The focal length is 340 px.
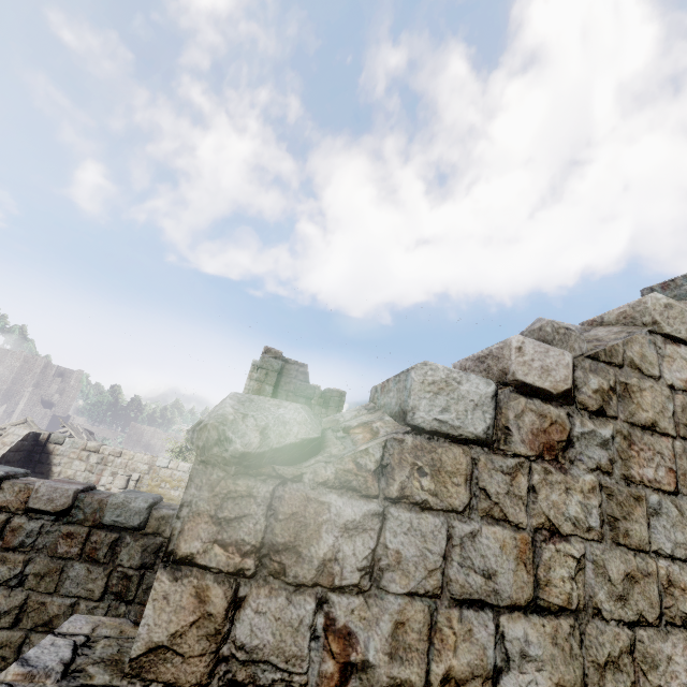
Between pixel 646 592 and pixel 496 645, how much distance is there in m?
1.35

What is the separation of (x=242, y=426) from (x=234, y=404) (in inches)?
11.6

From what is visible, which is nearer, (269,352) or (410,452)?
(410,452)

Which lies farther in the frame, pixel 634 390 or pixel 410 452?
pixel 634 390

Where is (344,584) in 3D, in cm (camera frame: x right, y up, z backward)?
(0, -135, -192)

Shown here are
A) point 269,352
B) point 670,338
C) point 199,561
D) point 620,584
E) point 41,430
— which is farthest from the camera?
point 41,430

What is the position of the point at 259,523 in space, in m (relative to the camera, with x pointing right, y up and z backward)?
(-0.46, -0.98, -1.88)

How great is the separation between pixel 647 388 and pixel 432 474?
2.34 metres

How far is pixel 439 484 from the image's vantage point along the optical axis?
2.25 m

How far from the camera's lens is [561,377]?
9.05 feet

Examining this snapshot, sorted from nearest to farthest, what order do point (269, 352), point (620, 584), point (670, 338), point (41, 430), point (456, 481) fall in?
point (456, 481)
point (620, 584)
point (670, 338)
point (269, 352)
point (41, 430)

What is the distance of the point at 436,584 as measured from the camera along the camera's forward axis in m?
2.08

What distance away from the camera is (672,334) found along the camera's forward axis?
10.9ft

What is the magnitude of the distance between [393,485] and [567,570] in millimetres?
1413

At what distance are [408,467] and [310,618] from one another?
0.97 metres

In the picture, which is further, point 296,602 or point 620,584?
point 620,584

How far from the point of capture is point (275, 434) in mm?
2018

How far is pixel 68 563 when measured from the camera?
537cm

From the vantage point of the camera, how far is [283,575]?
6.07ft

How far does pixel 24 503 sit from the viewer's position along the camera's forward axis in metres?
5.42

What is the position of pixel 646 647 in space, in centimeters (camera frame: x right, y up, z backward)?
(211, -212, -239)

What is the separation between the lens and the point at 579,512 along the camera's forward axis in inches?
99.0

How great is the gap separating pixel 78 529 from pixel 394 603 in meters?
5.96
